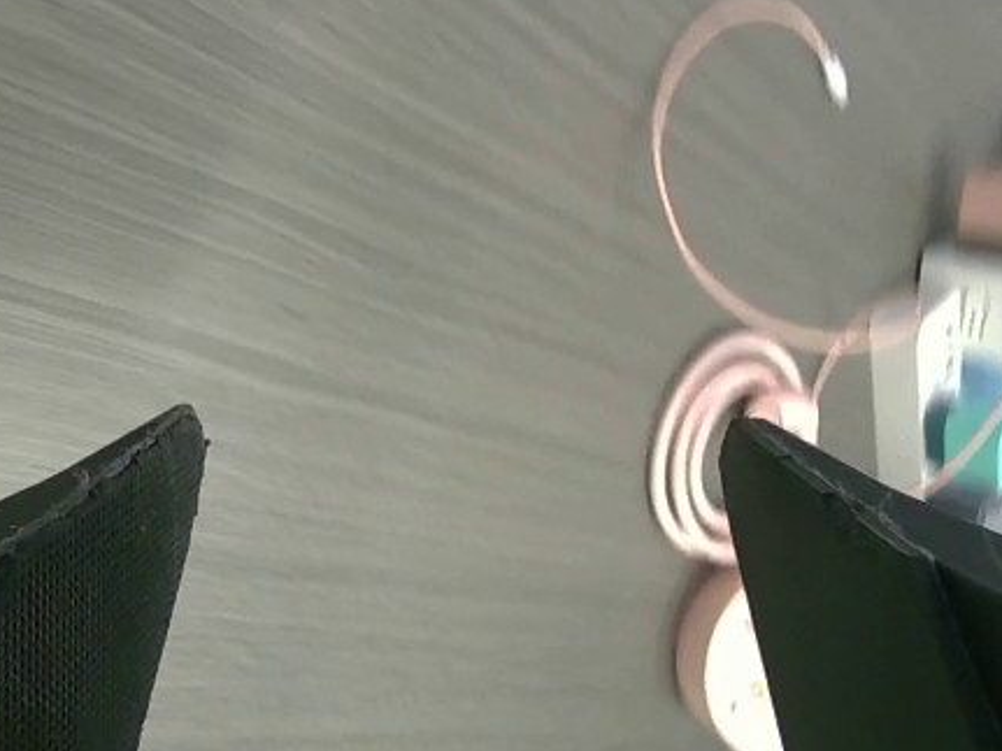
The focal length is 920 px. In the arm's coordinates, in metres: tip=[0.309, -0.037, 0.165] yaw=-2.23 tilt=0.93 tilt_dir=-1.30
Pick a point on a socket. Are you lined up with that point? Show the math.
Socket: pixel (733, 659)
Spot straight below the gripper: (146, 304)
Gap right in the image ≈ 0.270 m
Gap up in the image ≈ -0.205 m
Image right, in the arm's axes = (cos(yaw), sin(yaw)) = (cos(-2.23), sin(-2.23)) = (-0.612, -0.790)
Image up, in the arm's axes = (-sin(yaw), cos(yaw)) = (0.790, -0.612)
Move = gap right × image right + gap up × image up = 0.270 × (-0.612, -0.790) + (-0.205) × (0.790, -0.612) = (-0.327, -0.088) m
New position = tip + move = (0.309, -0.037) + (-0.327, -0.088) = (-0.018, -0.125) m
Length of the move = √((-0.327)² + (-0.088)²) = 0.339 m
Lined up (within 0.02 m)? 0.339 ≥ 0.02, so no
